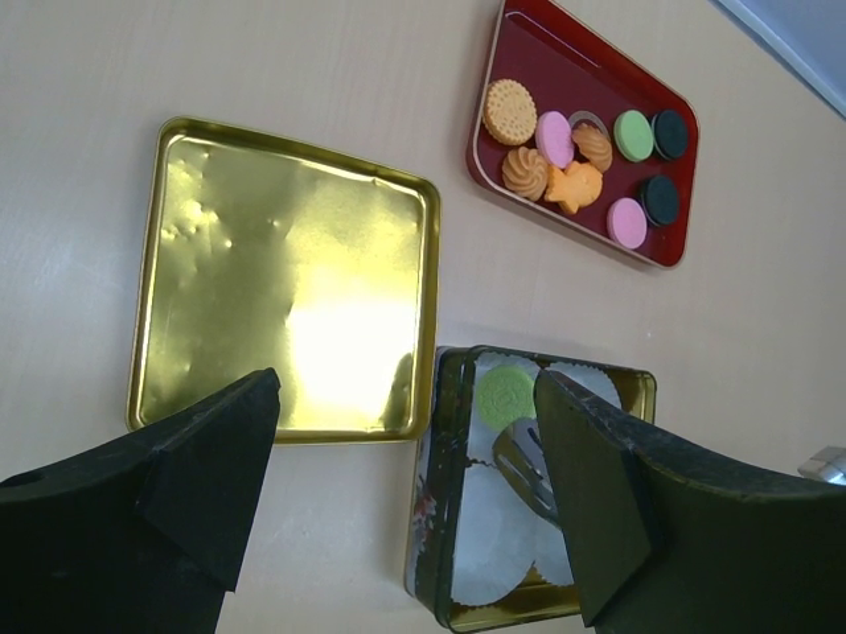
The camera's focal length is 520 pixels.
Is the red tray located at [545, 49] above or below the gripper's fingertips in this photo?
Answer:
The red tray located at [545, 49] appears above the gripper's fingertips in the photo.
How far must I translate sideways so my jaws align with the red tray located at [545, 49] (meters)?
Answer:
Looks like 0.103 m right.
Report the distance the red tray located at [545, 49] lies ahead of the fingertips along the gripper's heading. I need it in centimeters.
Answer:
About 35.3 cm, forward only.
